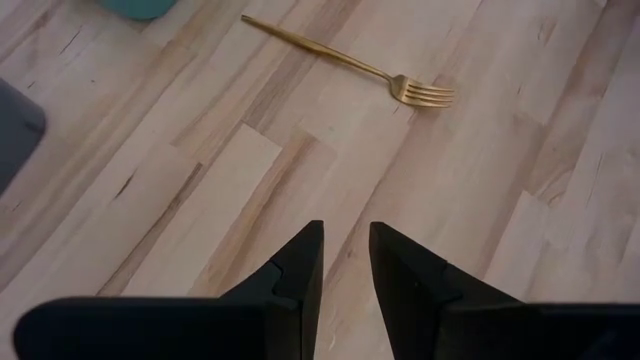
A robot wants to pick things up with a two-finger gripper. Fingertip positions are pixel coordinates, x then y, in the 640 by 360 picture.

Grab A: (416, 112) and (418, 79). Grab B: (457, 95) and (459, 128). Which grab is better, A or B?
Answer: A

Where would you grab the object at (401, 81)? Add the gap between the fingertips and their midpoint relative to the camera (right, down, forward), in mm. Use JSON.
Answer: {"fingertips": [[419, 117], [423, 78]], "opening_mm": 43, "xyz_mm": [101, -86, 328]}

